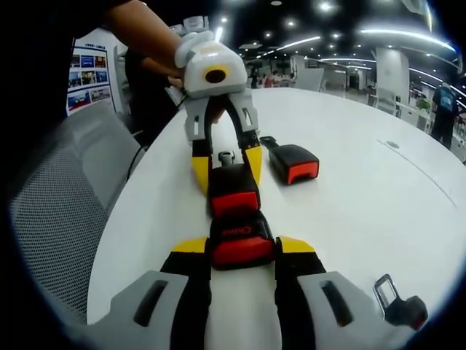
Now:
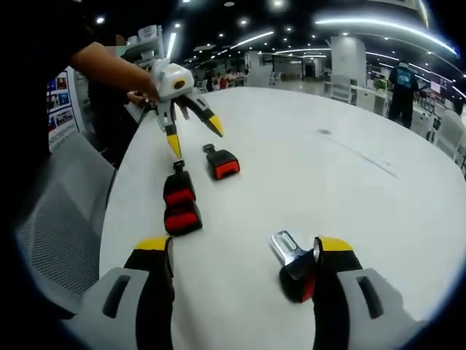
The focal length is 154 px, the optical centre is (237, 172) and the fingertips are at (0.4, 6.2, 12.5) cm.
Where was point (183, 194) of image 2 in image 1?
[244, 199]
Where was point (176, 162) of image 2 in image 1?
[222, 153]
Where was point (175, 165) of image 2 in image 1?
[221, 156]
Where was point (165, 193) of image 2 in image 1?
[211, 192]
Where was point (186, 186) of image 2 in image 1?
[246, 187]
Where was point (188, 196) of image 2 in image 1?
[252, 203]
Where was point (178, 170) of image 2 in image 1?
[225, 162]
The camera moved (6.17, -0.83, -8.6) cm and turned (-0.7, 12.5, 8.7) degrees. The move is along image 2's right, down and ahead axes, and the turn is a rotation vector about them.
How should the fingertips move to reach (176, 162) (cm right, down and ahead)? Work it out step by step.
Same point in image 1: (222, 153)
Lens distortion: too large to triangulate
Depth by eye ≈ 33.8 cm
Right of the camera ≈ -14.1 cm
Down from the camera ≈ -2.2 cm
From the fingertips = (right, down, depth) − fingertips = (-14.1, -2.2, 33.8) − (0.4, 6.2, 12.5) = (-14.5, -8.4, 21.3) cm
Is that point where the fingertips would close? no
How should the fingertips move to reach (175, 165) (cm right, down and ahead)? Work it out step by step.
Same point in image 1: (221, 156)
Lens distortion: too large to triangulate
Depth by eye ≈ 33.1 cm
Right of the camera ≈ -13.9 cm
Down from the camera ≈ -1.6 cm
From the fingertips = (right, down, depth) − fingertips = (-13.9, -1.6, 33.1) − (0.4, 6.2, 12.5) = (-14.3, -7.8, 20.6) cm
Is that point where the fingertips would close? no
